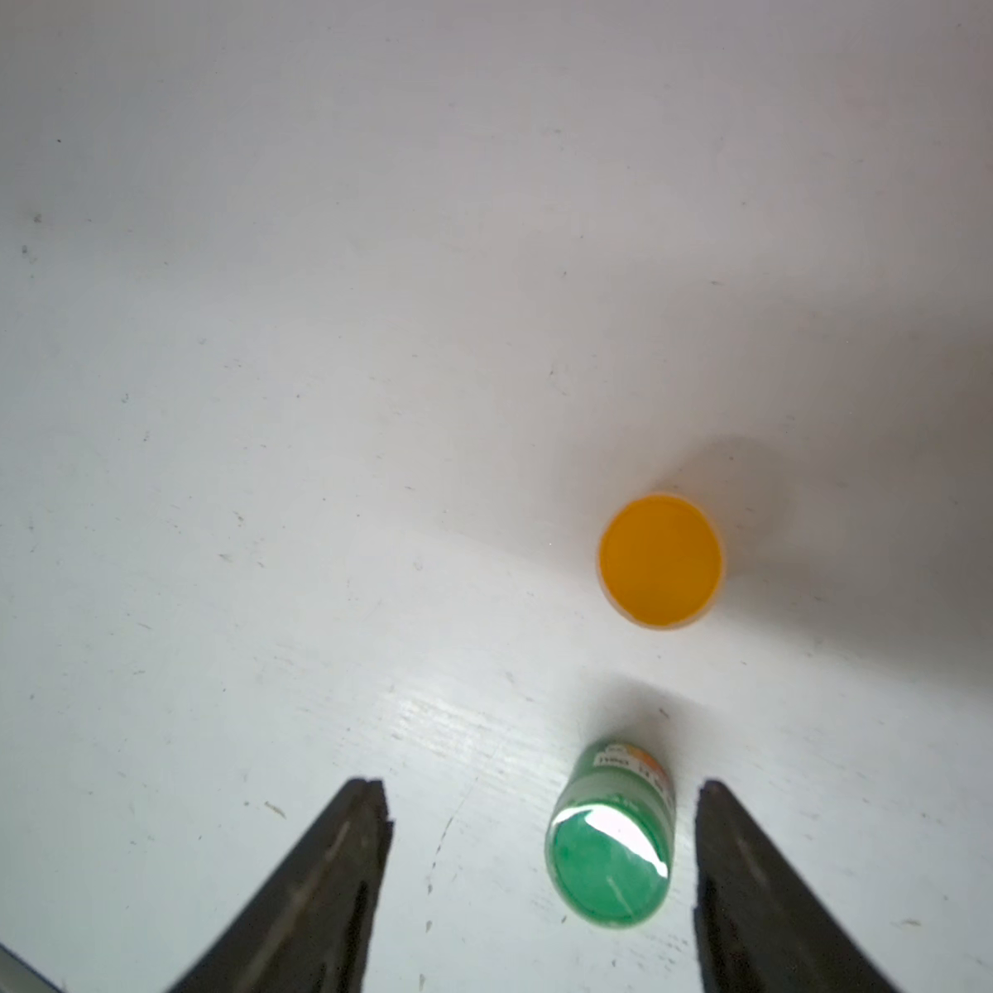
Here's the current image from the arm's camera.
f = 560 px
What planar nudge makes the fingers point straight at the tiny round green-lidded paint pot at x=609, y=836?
Right by 2.1 cm and down by 4.9 cm
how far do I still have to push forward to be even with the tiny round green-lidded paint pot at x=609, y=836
2.9 cm
